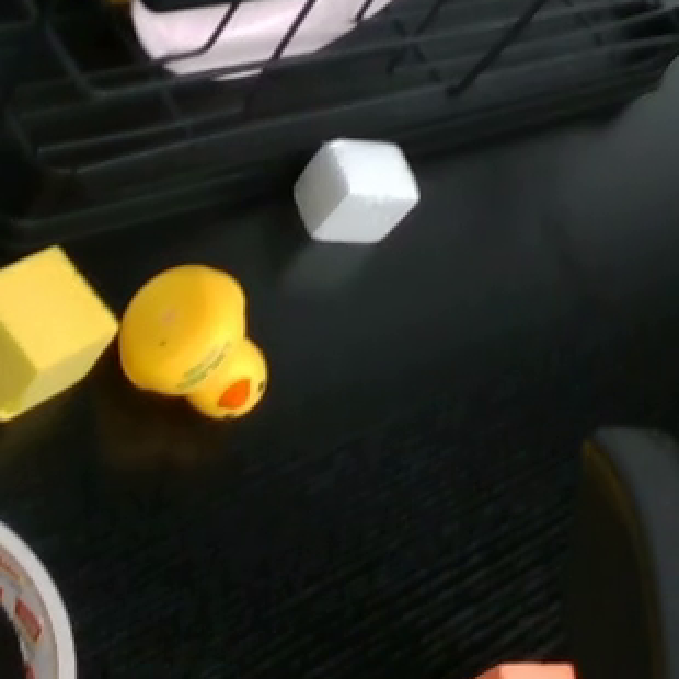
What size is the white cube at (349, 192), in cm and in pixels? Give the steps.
Actual size ≈ 4.9 cm
Opposite edges: (294, 192), (417, 192)
Size in pixels = 417 − 294 = 123 px
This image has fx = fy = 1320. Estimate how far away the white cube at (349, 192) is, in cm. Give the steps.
Depth = focal length × actual size ÷ size in pixels = 1320 × 4.9 ÷ 123 = 52.6 cm
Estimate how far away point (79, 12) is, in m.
0.552
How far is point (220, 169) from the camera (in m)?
0.516
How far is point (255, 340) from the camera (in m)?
0.491
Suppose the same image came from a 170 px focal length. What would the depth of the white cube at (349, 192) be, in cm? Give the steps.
Depth = focal length × actual size ÷ size in pixels = 170 × 4.9 ÷ 123 = 6.8 cm
